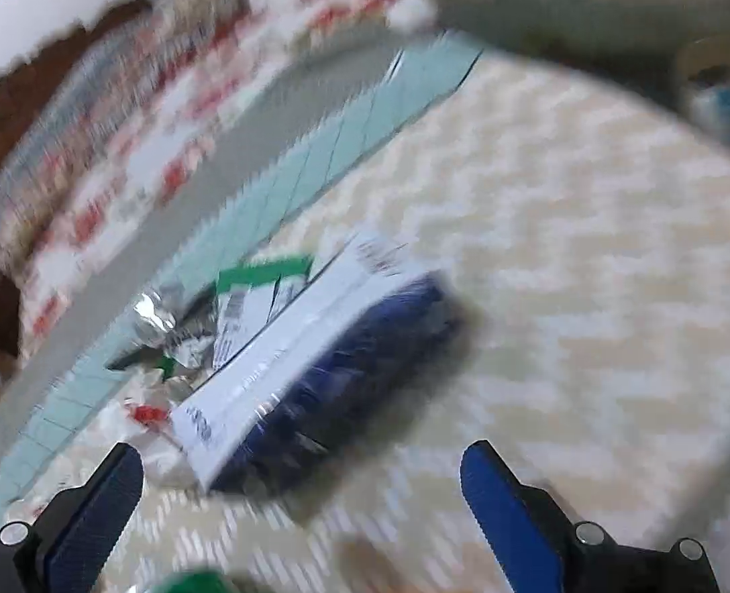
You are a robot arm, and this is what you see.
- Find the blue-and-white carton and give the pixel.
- <322, 364>
